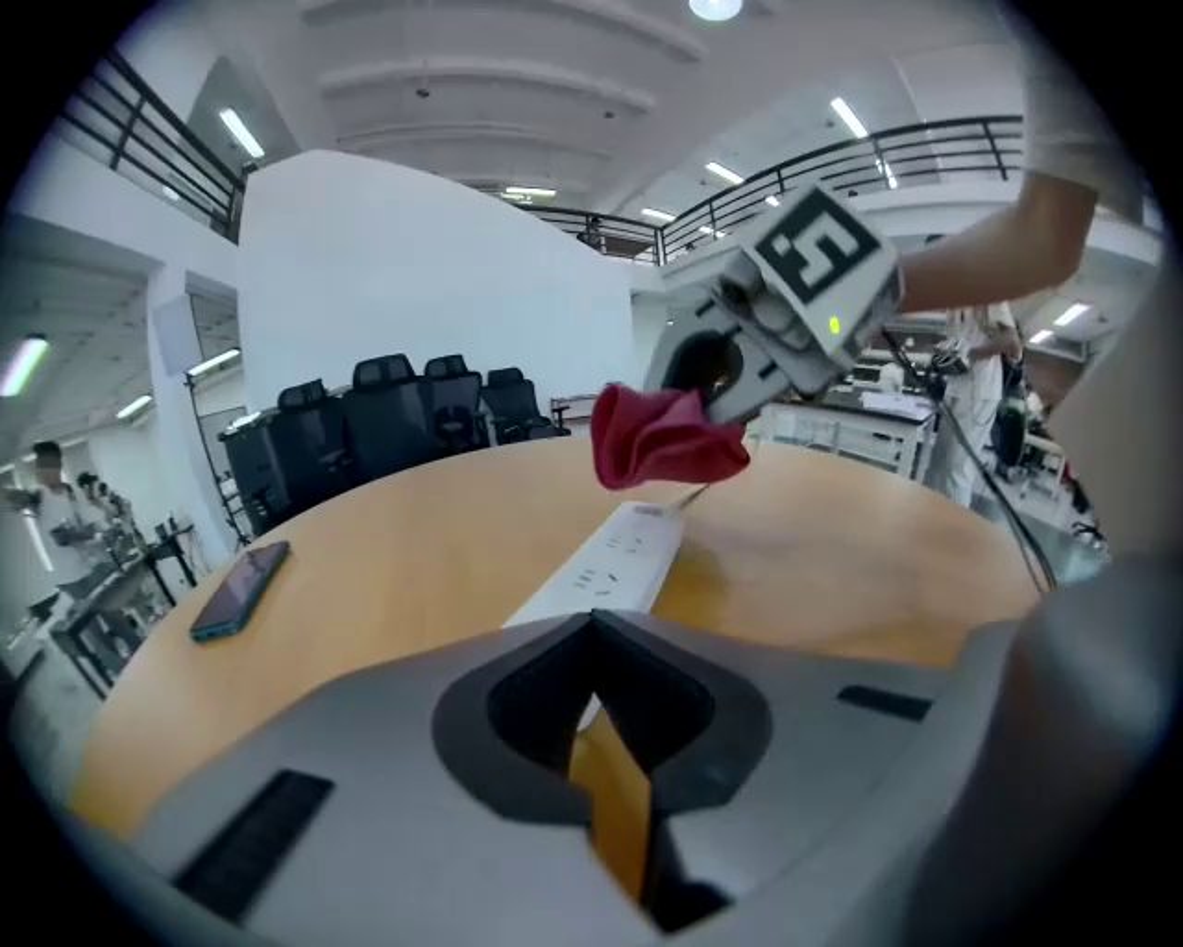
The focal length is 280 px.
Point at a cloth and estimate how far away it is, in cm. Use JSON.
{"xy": [658, 435], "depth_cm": 17.4}
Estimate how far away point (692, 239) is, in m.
4.38
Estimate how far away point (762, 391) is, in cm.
16.4
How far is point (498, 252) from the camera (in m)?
2.28
